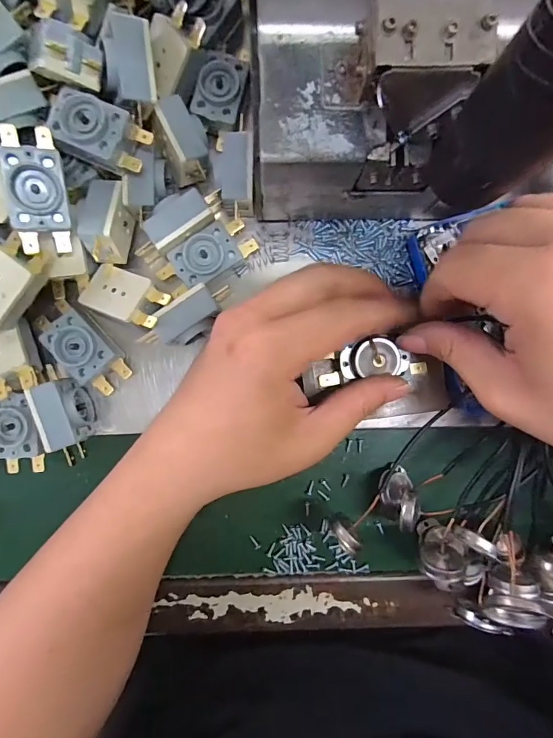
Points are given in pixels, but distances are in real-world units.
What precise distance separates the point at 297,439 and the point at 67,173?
0.627ft

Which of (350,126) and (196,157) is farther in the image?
(196,157)

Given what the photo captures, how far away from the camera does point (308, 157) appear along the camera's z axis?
166mm

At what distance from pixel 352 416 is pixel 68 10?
0.243 metres

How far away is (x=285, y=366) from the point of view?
0.555 ft

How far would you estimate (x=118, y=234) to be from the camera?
21.4 centimetres

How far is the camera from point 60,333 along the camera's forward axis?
220 millimetres

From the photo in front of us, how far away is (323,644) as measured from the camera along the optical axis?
0.890 ft

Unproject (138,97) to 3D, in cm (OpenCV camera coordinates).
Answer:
(-6.9, -13.6, 20.1)

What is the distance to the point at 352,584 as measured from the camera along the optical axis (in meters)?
0.272

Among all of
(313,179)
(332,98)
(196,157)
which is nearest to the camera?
(332,98)

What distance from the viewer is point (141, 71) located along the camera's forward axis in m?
0.198

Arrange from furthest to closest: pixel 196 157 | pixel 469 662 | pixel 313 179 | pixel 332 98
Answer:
pixel 469 662 > pixel 196 157 > pixel 313 179 > pixel 332 98

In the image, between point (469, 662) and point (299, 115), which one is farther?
point (469, 662)

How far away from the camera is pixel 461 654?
25.3 cm

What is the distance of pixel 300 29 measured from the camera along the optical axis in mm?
164

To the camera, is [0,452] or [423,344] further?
[0,452]

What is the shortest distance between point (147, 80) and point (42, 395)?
0.171 meters

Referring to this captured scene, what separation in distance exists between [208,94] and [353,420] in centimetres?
19.7

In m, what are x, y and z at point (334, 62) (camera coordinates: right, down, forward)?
(0.024, -0.124, 0.161)

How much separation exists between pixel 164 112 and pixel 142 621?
0.960ft

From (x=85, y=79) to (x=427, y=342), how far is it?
0.208m

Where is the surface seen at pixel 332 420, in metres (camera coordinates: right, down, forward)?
(0.027, 0.025, 0.195)
